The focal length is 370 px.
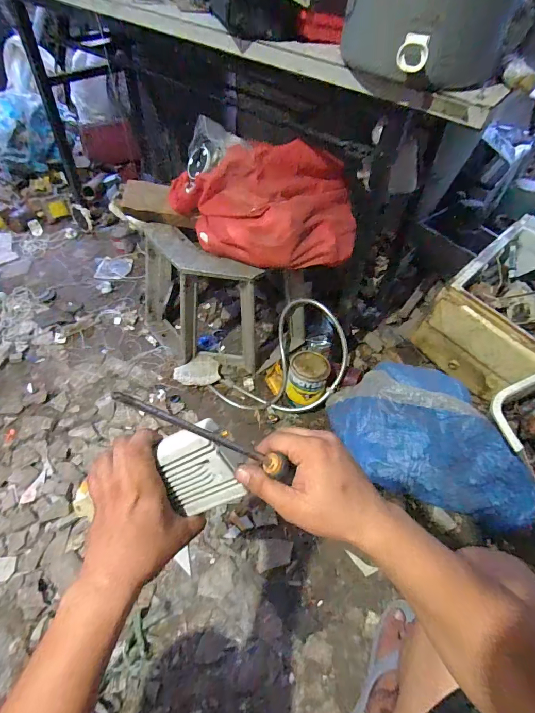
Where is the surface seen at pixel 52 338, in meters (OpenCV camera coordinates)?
(-0.647, -0.053, 1.101)

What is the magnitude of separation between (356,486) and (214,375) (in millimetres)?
762

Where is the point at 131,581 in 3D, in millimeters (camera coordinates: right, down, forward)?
(-112, 185, 301)

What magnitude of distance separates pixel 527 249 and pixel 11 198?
1892mm

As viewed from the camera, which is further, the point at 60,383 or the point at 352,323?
the point at 352,323

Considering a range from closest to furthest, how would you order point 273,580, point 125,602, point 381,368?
point 125,602, point 273,580, point 381,368

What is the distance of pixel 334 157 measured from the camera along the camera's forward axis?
2.599 feet

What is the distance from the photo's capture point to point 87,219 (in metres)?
1.376

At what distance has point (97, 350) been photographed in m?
1.094

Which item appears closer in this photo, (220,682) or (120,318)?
(220,682)

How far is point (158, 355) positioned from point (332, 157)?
69.1 centimetres

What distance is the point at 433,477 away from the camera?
2.405 feet

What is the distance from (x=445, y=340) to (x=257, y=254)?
1.883 ft

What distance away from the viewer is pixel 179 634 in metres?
0.678

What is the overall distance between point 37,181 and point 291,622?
1757mm

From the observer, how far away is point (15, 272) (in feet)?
4.128

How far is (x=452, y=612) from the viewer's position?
280 millimetres

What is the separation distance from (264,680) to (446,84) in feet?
3.270

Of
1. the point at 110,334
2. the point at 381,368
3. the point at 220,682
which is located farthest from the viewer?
the point at 110,334

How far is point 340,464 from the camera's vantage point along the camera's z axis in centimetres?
30.5

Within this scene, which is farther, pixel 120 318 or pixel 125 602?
pixel 120 318

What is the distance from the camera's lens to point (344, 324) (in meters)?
1.158

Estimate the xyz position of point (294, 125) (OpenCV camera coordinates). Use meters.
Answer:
(0.059, -0.511, 0.811)
